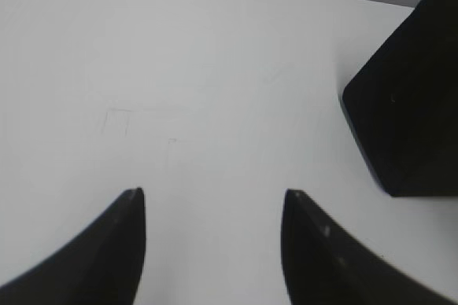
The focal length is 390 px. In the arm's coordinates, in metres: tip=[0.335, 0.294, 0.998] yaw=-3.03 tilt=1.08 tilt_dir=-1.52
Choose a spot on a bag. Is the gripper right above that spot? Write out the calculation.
Bag: pixel (411, 110)
Going straight down, the gripper lands: below the picture
Gap right in the picture ≈ 0.206 m
Gap up in the picture ≈ 0.191 m
Picture right, in the arm's axes = (cos(yaw), sin(yaw)) = (cos(-3.03), sin(-3.03)) = (-0.994, -0.111)
Picture up, in the arm's axes = (-sin(yaw), cos(yaw)) = (0.111, -0.994)
Move = gap right × picture right + gap up × picture up = 0.206 × (-0.994, -0.111) + 0.191 × (0.111, -0.994) = (-0.184, -0.213) m
New position = tip + move = (0.335, 0.294) + (-0.184, -0.213) = (0.151, 0.081) m
Distance to move = √((-0.184)² + (-0.213)²) = 0.281 m
Lined up (within 0.02 m)? 0.281 ≥ 0.02, so no
